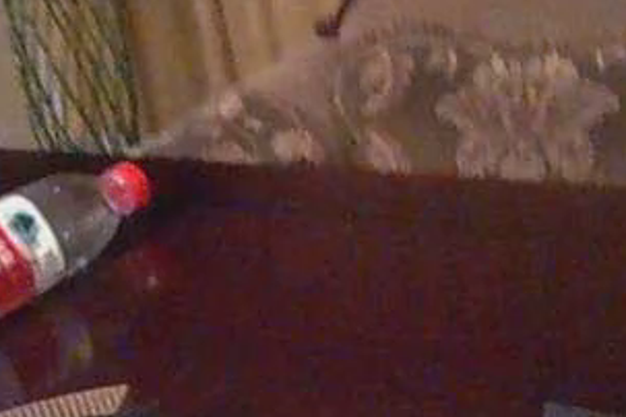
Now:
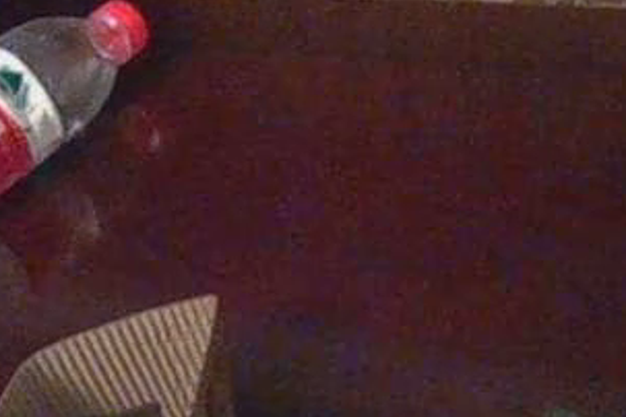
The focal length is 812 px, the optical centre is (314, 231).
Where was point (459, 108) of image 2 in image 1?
[396, 260]
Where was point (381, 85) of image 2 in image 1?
[336, 239]
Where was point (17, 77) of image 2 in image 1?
[30, 219]
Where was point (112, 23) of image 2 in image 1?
[120, 181]
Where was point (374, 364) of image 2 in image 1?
out of view
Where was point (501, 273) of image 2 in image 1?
[393, 393]
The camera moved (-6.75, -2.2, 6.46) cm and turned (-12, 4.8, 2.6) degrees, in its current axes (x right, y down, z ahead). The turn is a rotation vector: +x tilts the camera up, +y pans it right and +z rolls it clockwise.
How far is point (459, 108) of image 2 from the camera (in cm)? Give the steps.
In image 1: (396, 260)
Lens distortion: small
With the camera's turn undone = (396, 260) rotated by (12, -4.8, -2.6) degrees = (326, 86)
Disparity in x = 326 - 459 = -133 px
Pixels from centre = 326 - 314 = 12 px
Depth = (focal length · move right - pixels from centre · move ahead) / disparity = (812 · (-6.75) - 12 · 6.46) / (-133) = (-5481 - 77.52) / (-133) = -5558.52 / (-133) = 41.8 cm
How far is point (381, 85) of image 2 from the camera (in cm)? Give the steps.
In image 1: (336, 239)
Lens distortion: small
With the camera's turn undone = (336, 239) rotated by (12, -4.8, -2.6) degrees = (264, 67)
Disparity in x = 264 - 381 = -117 px
Pixels from centre = 264 - 314 = -50 px
Depth = (focal length · move right - pixels from centre · move ahead) / disparity = (812 · (-6.75) - (-50) · 6.46) / (-117) = (-5481 - (-323)) / (-117) = -5158 / (-117) = 44.1 cm
